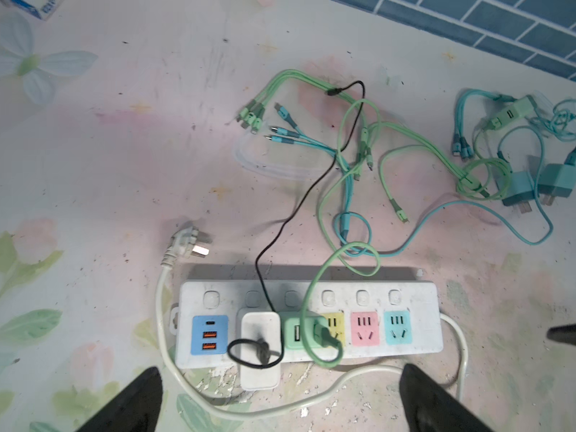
the white power strip at (422, 317) left or right of hand ... right
the green plug at (296, 332) left or right of hand ... right
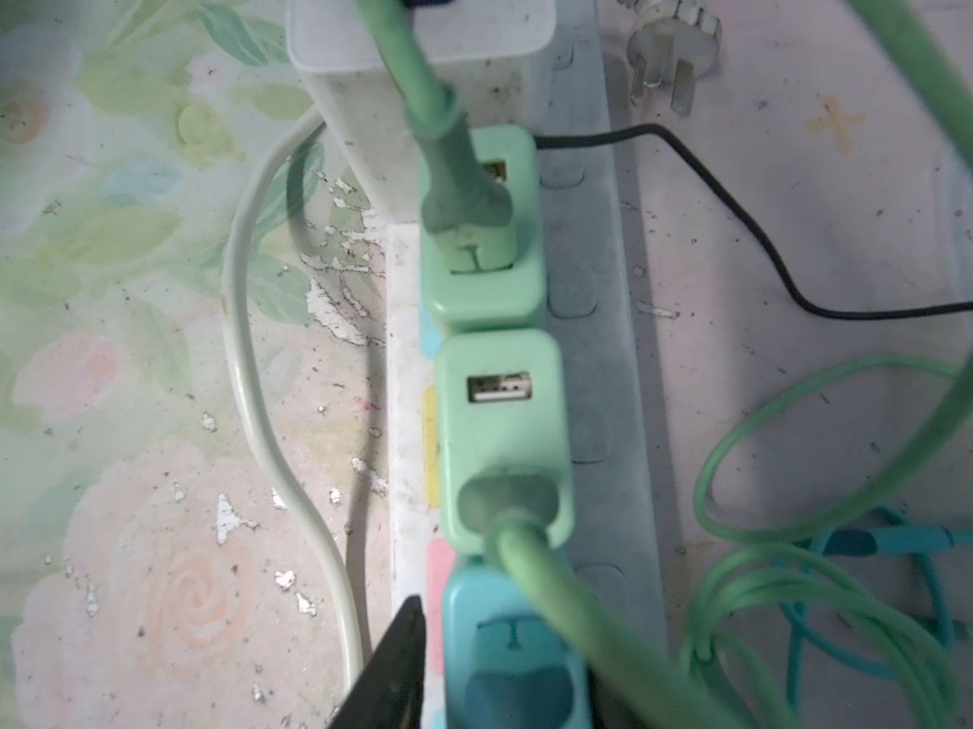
the power strip at (607, 353) left or right of hand ... right
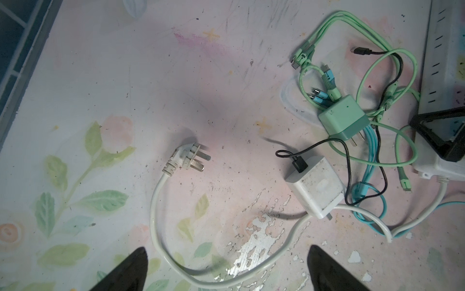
the three-pin plug at (188, 159) left or right of hand ... left
